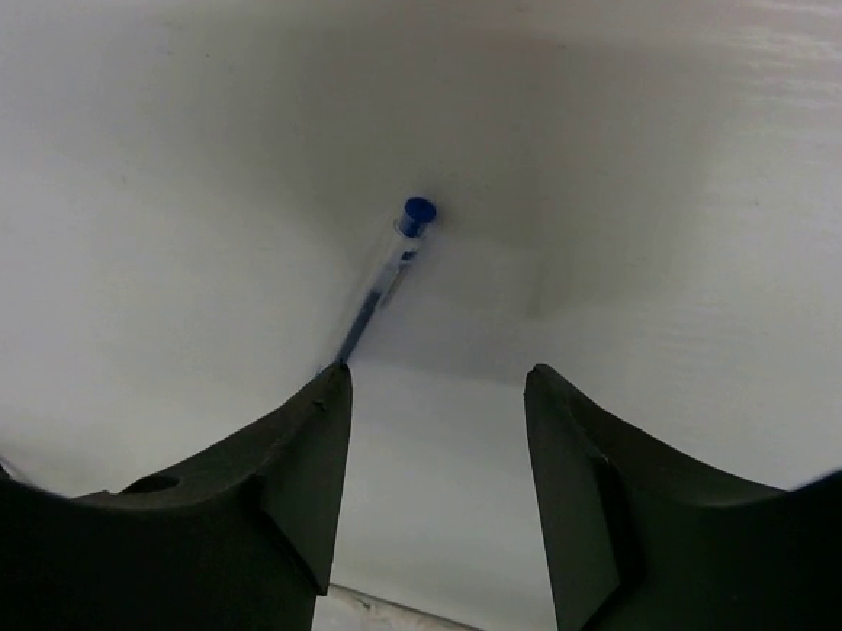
- Is the blue pen on the gripper's line, within 5.1 cm?
- yes
- In gripper-forward terms, how far away is the blue pen from the tips?
- about 3.1 cm
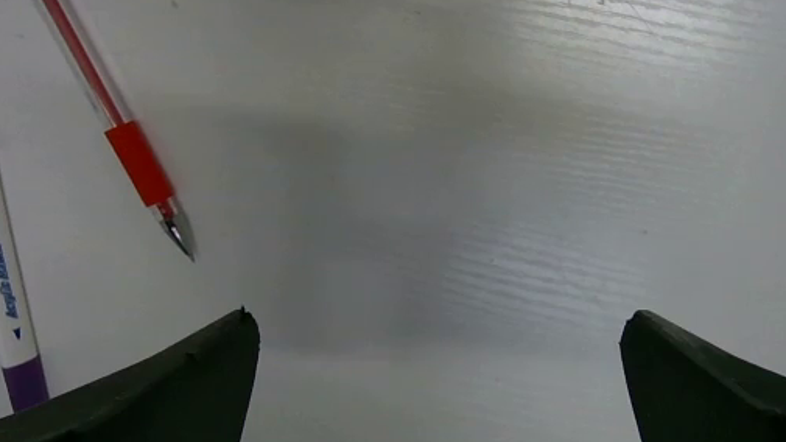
- Is the red pen on the gripper's line, within 5 cm?
- no
- In gripper-forward terms, how far away is the red pen from the tips?
- about 8.4 cm
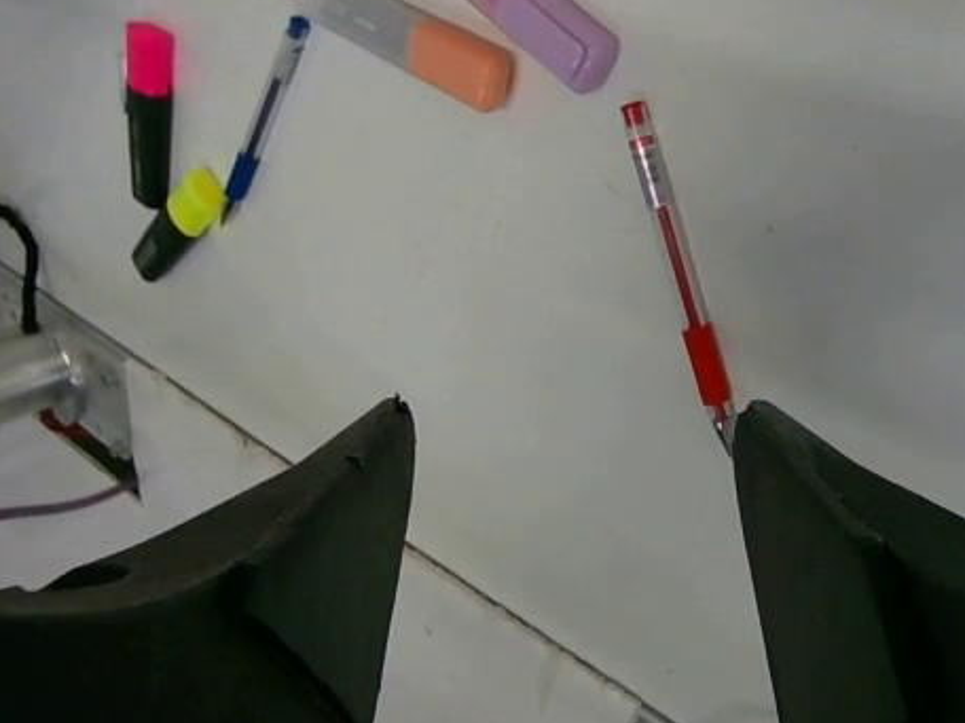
- In gripper-forward terms, how far away is the blue pen @ 299,28 from the tips?
- about 25.9 cm
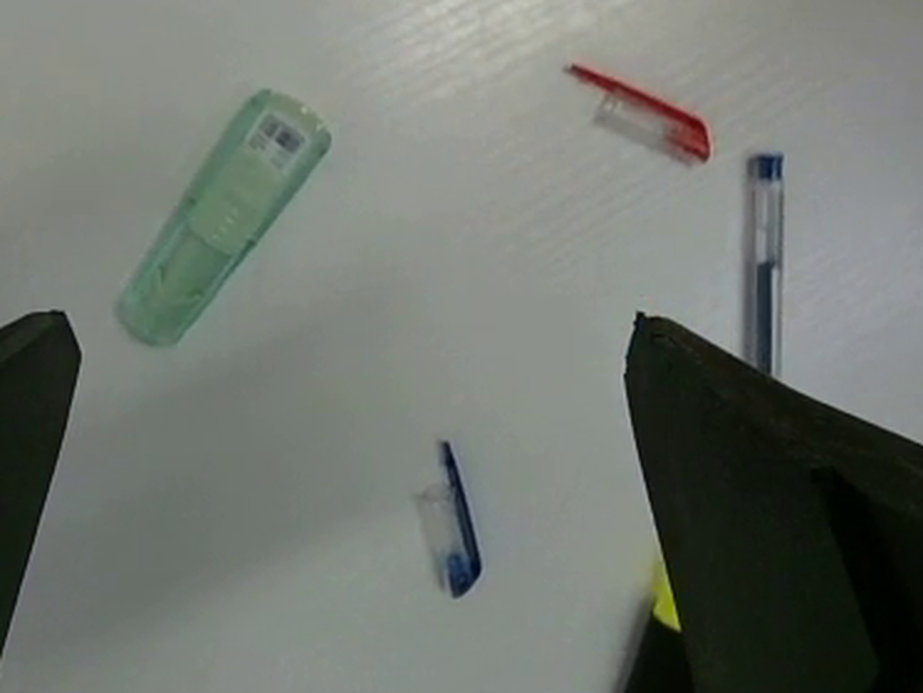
- In gripper-forward terms, how far away is the blue pen @ 763,337 from the tips?
- about 8.9 cm
